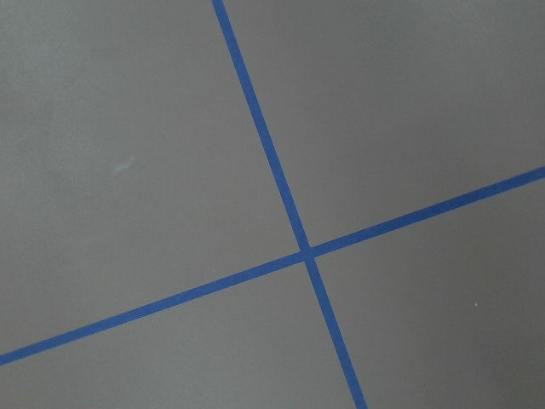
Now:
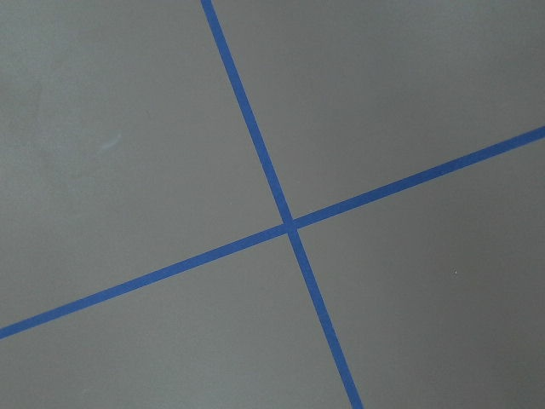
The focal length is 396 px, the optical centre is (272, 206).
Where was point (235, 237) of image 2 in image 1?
[251, 264]
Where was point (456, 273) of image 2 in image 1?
[476, 304]
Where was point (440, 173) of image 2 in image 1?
[462, 202]
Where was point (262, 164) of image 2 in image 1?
[280, 189]
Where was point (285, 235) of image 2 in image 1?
[302, 263]
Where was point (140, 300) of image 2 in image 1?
[152, 327]
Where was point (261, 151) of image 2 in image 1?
[279, 176]
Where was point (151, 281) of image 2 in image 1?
[163, 308]
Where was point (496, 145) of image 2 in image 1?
[518, 175]
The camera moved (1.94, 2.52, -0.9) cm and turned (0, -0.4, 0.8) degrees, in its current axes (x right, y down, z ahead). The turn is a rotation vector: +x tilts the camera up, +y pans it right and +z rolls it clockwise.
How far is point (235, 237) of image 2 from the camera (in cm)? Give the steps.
Match in image 1: (251, 264)
Lens distortion: small
Without the rotation = (251, 264) rotated by (0, 0.4, -0.8) degrees = (255, 264)
Disparity in y = 264 - 237 = 27 px
Pixels from centre = 264 - 206 = 58 px
Depth = (focal length * move down - pixels from centre * move ahead) / disparity = (396 * 2.52 - 58 * (-0.9)) / 27 = (997.92 - (-52.2)) / 27 = 1050.12 / 27 = 38.9 cm
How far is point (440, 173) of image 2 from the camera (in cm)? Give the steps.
Match in image 1: (462, 202)
Lens distortion: small
Without the rotation = (462, 202) rotated by (0, 0.4, -0.8) degrees = (465, 199)
Disparity in y = 199 - 173 = 26 px
Pixels from centre = 199 - 206 = -7 px
Depth = (focal length * move down - pixels from centre * move ahead) / disparity = (396 * 2.52 - (-7) * (-0.9)) / 26 = (997.92 - 6.3) / 26 = 991.62 / 26 = 38.1 cm
